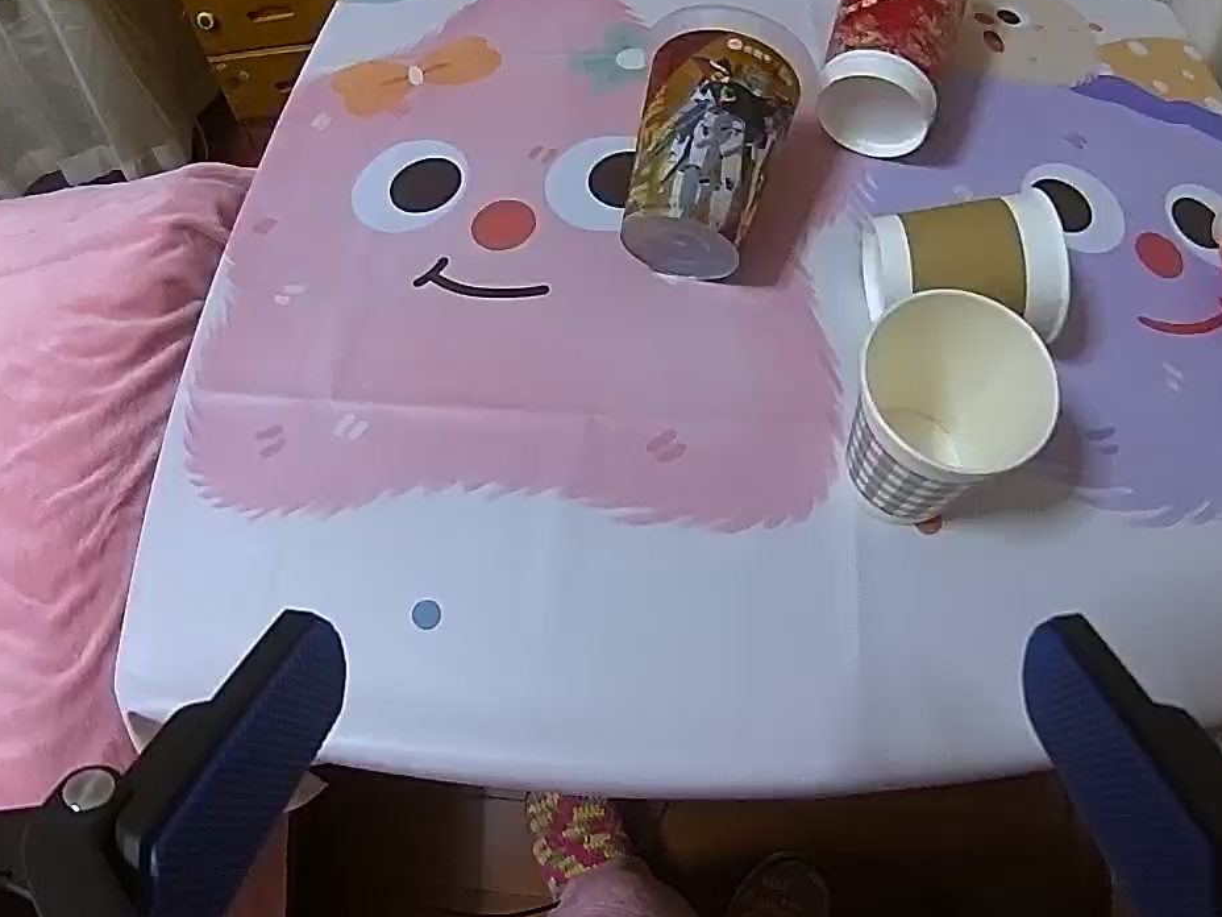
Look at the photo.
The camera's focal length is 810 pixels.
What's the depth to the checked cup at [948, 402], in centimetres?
32.9 cm

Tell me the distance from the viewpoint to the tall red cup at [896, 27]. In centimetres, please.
40.2 cm

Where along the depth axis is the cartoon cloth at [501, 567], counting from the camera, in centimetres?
32.5 cm

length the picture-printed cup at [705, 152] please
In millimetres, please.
125 mm

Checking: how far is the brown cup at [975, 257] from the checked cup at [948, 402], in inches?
2.6 in

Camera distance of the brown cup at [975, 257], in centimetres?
33.7 cm

